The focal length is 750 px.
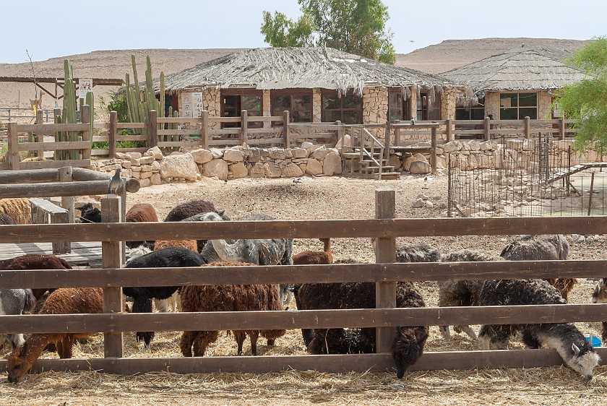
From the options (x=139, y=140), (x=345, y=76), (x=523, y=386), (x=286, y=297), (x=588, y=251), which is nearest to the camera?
(x=523, y=386)

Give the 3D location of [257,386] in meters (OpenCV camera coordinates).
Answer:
(-0.31, 1.25, 5.11)

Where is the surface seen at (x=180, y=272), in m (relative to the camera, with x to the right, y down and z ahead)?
(-0.85, 0.48, 5.20)

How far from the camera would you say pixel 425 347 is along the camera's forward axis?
6551 millimetres

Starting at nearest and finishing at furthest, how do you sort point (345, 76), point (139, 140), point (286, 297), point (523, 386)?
point (523, 386) < point (286, 297) < point (139, 140) < point (345, 76)

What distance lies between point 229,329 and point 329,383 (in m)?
0.79

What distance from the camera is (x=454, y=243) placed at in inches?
487

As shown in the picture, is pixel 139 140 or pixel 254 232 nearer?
pixel 254 232

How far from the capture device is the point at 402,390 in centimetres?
505

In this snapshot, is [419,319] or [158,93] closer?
[419,319]

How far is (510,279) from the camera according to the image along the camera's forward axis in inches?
225

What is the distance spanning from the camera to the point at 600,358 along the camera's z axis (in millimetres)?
5406

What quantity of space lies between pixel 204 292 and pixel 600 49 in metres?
17.5

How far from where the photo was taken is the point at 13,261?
665 cm

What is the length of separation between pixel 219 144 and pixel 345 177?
451 cm

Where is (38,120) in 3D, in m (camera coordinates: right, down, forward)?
(-9.94, -3.11, 28.19)

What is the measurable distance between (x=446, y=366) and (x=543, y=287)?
1.17 metres

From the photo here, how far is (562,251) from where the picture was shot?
28.6 feet

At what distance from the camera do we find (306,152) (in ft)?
79.9

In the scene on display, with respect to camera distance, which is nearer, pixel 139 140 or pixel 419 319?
pixel 419 319

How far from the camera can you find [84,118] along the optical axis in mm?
19141

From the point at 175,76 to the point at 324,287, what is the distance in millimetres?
28996

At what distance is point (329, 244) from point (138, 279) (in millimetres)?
4371
